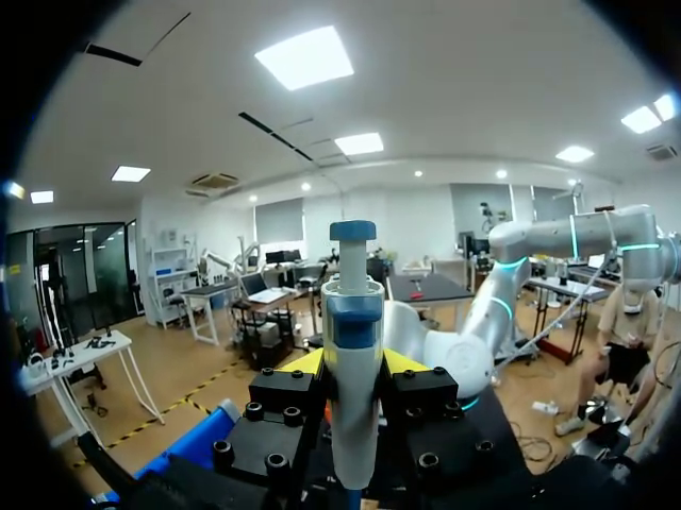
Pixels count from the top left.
what is the distance from camera to the spot at (320, 174) minus the distance to the spot at (447, 288)
In meters, please. Answer: 1.88 m.
please estimate depth for the spot at (184, 298)
In meters, please. Answer: 3.28 m.
Check whether the spot at (184, 156) lies at a greater depth than the spot at (322, 105). Answer: Yes.
Compute the depth of the spot at (409, 238) in camera coordinates. In meters, please. Answer: 5.08 m.
What distance separates the spot at (501, 235) from the camera? In meters, please. Answer: 0.46 m.
What is the direct line distance between the spot at (501, 235) and the spot at (447, 288)? In meters, please. Answer: 1.64 m.
If I drew a straight line from the spot at (409, 238) to the spot at (320, 174), how long would it be? In meters, please. Answer: 2.47 m.
